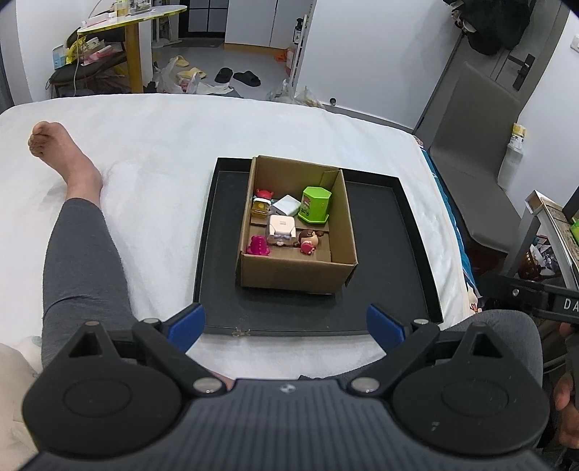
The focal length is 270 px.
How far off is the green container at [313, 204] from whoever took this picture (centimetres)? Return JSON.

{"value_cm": 43.5}

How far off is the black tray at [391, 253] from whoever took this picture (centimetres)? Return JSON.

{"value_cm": 48.1}

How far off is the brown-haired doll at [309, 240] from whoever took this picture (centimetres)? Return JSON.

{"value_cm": 42.3}

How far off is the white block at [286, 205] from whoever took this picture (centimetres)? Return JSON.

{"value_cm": 45.7}

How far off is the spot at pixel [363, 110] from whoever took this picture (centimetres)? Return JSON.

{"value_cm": 157.3}

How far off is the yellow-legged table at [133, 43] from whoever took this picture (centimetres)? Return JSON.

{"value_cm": 85.3}

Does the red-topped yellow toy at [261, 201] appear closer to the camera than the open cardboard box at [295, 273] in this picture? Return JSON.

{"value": false}

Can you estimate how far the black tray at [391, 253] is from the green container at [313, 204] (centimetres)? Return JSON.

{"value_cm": 17.7}

